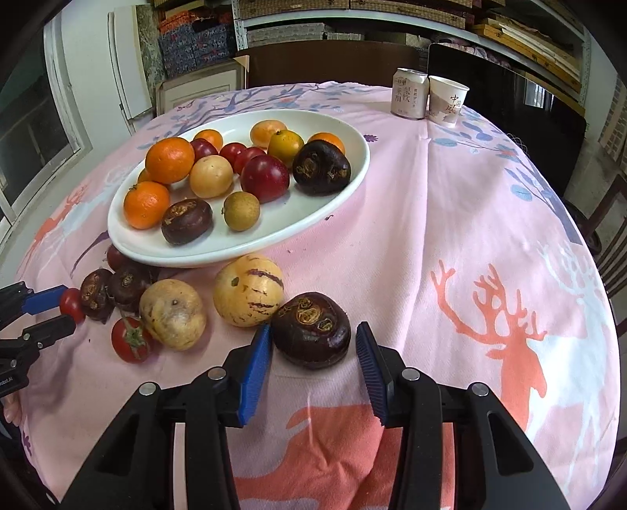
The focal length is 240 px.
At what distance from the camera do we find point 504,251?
0.153 metres

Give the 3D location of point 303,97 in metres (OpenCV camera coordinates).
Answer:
(-0.023, -0.350, 0.409)

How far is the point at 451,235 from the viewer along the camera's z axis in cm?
16.2

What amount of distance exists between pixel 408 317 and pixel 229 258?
0.104 m

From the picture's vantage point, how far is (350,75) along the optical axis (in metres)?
0.852

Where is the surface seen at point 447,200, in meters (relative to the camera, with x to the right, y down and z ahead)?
(0.120, -0.061, 0.190)

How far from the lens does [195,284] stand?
151mm

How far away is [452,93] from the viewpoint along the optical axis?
0.266 m

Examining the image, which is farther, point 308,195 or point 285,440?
point 308,195

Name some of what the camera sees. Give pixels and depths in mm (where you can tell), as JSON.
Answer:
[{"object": "dark purple fruit", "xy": [312, 330], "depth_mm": 110}, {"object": "stemmed tomato", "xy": [129, 340], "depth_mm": 100}, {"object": "drink can", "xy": [410, 98], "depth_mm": 308}, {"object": "white oval plate", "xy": [345, 188]}, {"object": "striped yellow fruit", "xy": [249, 289], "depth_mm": 113}, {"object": "paper cup", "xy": [447, 100], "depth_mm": 280}]

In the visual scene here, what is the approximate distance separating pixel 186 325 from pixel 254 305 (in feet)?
0.126

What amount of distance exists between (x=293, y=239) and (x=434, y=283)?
0.102 m

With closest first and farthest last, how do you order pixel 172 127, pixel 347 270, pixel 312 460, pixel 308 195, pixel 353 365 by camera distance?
pixel 312 460, pixel 353 365, pixel 347 270, pixel 308 195, pixel 172 127

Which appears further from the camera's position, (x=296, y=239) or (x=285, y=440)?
(x=296, y=239)

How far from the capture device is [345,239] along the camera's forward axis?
0.170 metres

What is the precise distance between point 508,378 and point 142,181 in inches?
12.96

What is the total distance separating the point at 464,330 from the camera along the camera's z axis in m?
0.123

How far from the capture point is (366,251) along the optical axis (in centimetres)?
16.1
